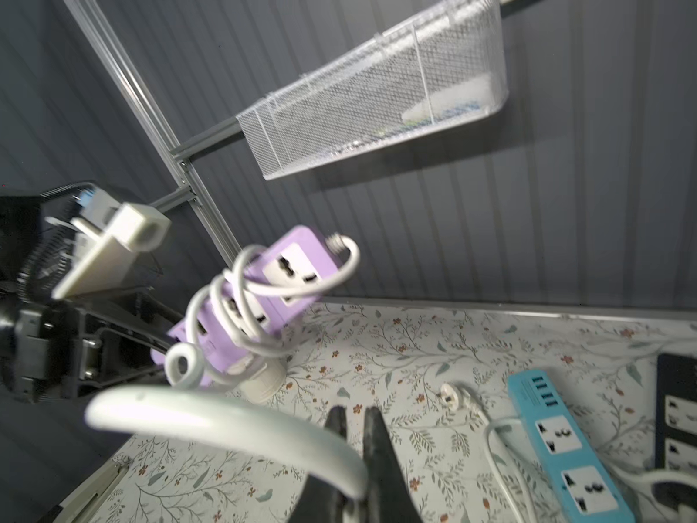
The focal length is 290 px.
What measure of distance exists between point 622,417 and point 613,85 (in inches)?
14.50

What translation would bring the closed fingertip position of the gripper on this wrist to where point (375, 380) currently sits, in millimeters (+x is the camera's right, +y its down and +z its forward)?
(44, 149, 431)

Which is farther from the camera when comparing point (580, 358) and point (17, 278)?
point (580, 358)

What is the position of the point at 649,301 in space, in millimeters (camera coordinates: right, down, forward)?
(470, 59, 441)

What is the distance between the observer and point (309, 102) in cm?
43.4

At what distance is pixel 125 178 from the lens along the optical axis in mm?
739

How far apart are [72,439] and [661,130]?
112.0 cm

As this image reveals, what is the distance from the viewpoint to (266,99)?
44.4 cm

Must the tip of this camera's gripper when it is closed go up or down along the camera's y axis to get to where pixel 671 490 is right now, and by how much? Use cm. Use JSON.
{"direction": "down", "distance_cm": 14.6}

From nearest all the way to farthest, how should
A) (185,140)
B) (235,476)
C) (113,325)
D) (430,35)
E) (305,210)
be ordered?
(113,325), (430,35), (235,476), (305,210), (185,140)

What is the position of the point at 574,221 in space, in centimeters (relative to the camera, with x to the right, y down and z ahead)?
(34.4, -5.7, 43.2)

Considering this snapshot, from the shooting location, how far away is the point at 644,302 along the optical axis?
444 millimetres

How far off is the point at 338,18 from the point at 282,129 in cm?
18.0

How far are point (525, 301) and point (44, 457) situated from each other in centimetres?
99.0

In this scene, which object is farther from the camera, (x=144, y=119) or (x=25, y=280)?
(x=144, y=119)

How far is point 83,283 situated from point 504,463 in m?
0.47

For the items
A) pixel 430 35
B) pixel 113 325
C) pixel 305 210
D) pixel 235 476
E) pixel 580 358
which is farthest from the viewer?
pixel 305 210

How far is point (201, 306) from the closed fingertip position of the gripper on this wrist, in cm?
17.1

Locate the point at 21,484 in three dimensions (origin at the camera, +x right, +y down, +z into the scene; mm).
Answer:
(-623, 398, 588)

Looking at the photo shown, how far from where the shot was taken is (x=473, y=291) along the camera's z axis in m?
0.59

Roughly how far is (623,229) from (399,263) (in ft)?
1.24

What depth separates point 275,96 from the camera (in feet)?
1.44

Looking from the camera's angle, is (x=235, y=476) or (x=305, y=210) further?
(x=305, y=210)

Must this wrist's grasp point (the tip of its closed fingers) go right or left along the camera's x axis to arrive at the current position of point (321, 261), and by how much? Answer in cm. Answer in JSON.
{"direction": "left", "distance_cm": 2.4}

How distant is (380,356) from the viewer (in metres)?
0.57

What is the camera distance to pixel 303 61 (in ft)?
1.66

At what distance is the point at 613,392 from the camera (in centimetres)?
36.3
